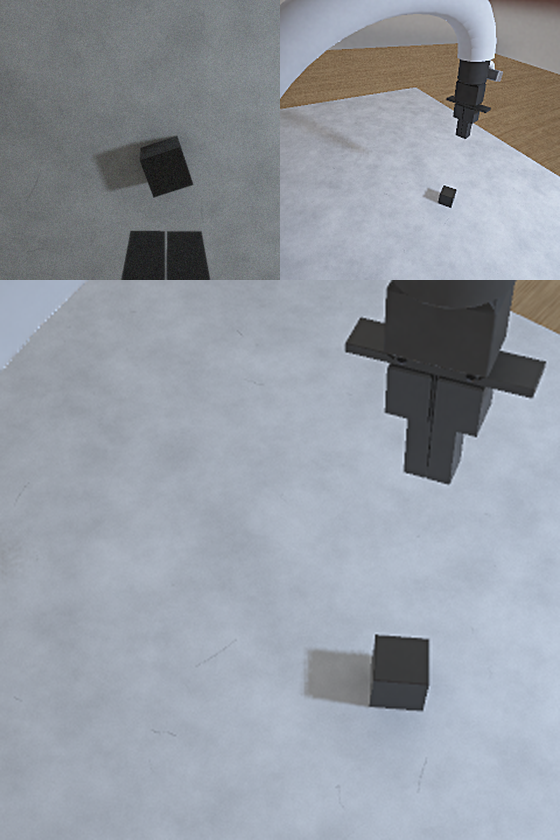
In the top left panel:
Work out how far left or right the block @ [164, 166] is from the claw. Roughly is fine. Left by 1 mm.
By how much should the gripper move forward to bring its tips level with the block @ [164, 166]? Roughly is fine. 148 mm.
